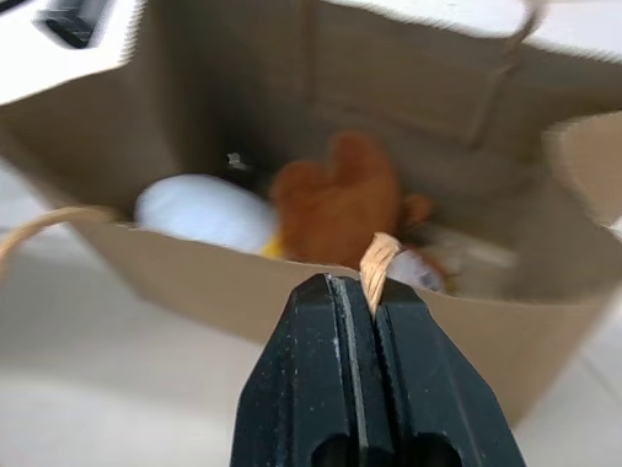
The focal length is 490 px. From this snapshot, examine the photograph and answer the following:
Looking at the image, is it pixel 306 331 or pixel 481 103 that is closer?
pixel 306 331

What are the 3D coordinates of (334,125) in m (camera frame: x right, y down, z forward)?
(0.013, -0.058, 0.264)

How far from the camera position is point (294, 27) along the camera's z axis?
226 mm

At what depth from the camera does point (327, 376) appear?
62 millimetres

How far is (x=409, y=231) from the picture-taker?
0.285 m

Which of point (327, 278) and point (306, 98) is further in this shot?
point (306, 98)

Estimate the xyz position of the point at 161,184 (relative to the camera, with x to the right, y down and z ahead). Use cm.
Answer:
(-7.8, -2.5, 25.1)

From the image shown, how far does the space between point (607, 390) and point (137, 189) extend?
248mm

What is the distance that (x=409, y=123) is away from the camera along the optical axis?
0.783 ft

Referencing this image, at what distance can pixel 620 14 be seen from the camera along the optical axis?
464 mm

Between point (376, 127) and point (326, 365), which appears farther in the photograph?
point (376, 127)

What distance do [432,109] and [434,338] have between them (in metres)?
0.178

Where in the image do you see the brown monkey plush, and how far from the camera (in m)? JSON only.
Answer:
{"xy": [342, 204], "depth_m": 0.245}

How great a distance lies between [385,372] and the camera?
0.064 meters

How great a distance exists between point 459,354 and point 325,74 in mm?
198

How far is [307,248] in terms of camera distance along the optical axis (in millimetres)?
229

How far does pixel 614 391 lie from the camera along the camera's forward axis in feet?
0.727

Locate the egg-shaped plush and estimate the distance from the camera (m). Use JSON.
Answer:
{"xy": [198, 211], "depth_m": 0.239}

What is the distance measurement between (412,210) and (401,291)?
0.202 metres
